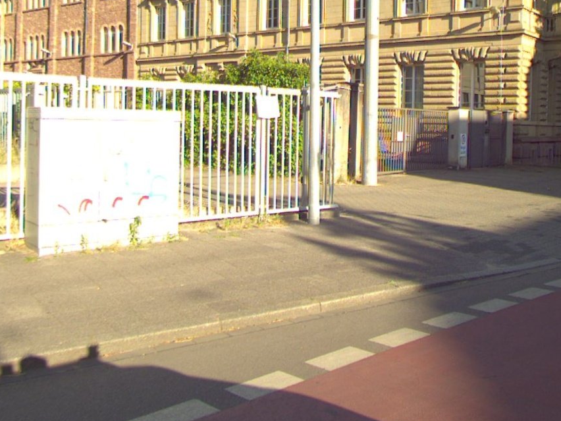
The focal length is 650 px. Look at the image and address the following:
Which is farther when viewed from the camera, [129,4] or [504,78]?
[129,4]

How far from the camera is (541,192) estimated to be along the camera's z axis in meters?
15.4

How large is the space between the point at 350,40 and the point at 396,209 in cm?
1963

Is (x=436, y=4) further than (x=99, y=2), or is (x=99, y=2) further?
(x=99, y=2)

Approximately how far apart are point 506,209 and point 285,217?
482cm

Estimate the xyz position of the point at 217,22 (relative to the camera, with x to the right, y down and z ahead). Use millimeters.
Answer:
(-3514, -10025, 35441)

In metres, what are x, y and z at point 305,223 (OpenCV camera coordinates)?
(0.37, 0.17, 9.64)

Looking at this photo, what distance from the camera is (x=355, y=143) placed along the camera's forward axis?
54.5 feet

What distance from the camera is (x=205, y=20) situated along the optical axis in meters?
35.8

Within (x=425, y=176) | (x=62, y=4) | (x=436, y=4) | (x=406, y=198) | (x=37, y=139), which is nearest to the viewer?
(x=37, y=139)

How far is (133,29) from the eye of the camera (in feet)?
131

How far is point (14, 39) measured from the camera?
48538 millimetres

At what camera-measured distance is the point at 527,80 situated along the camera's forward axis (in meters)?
25.1

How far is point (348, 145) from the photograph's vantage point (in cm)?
1638

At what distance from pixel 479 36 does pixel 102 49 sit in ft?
85.2

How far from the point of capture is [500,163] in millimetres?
24371

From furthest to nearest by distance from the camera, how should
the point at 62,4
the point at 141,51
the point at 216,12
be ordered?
the point at 62,4 → the point at 141,51 → the point at 216,12

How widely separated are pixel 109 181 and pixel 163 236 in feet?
3.21

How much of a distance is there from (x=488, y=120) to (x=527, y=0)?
5283 mm

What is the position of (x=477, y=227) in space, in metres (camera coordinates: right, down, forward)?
(2.97, 0.24, 9.97)

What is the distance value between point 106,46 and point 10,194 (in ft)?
121

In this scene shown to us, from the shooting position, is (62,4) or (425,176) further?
(62,4)

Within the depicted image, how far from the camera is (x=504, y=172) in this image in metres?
20.2
